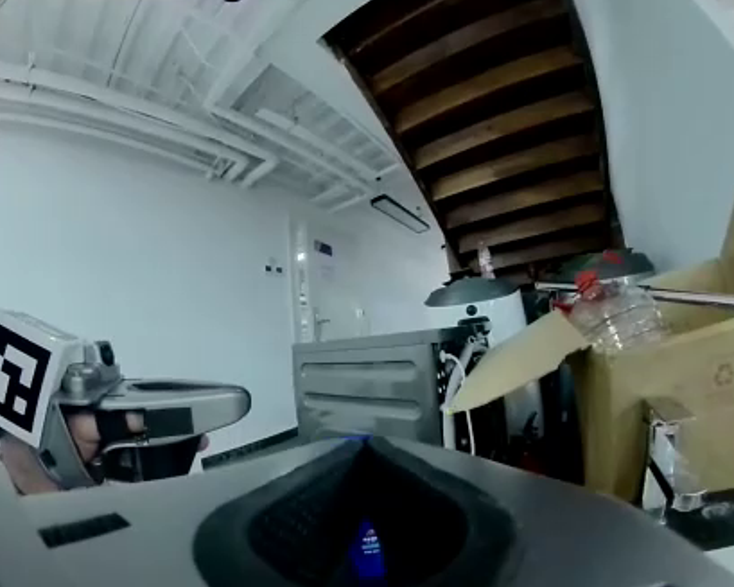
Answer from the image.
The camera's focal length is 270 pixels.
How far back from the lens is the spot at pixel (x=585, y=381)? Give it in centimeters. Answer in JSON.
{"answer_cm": 36.1}
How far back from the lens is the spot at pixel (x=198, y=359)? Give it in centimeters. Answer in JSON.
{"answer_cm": 173.1}
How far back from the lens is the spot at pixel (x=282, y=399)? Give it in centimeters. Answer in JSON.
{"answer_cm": 219.4}
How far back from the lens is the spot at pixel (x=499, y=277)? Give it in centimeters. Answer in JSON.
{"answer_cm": 234.7}
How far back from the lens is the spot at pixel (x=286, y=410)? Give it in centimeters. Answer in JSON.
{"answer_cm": 219.4}
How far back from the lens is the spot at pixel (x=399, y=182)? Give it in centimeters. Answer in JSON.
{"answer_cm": 308.9}
